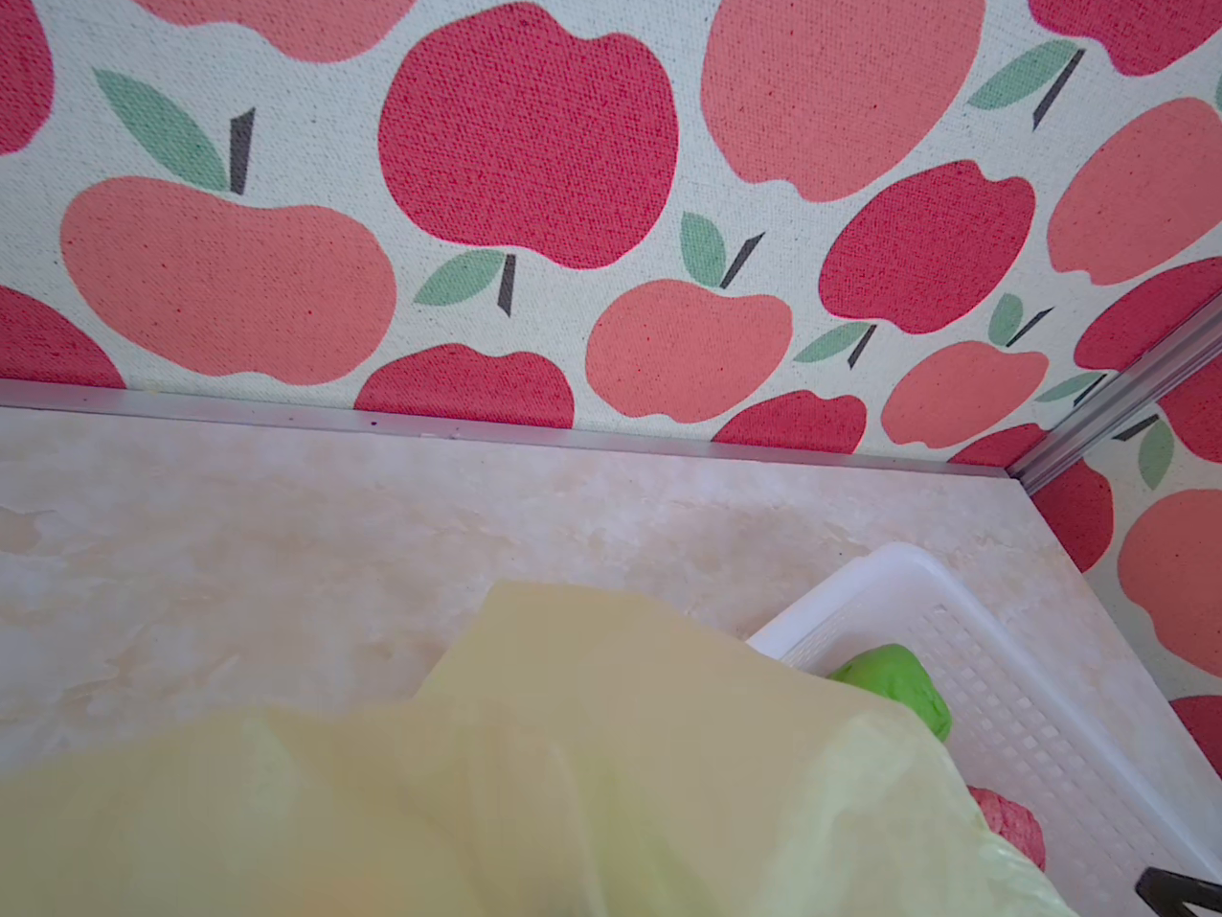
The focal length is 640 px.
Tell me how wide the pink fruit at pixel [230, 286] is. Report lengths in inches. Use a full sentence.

The span of the pink fruit at pixel [230, 286] from edge to edge is 4.6 in.

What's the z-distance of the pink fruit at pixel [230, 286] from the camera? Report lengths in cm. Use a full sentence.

From the viewpoint of this photo, the pink fruit at pixel [230, 286] is 41.0 cm away.

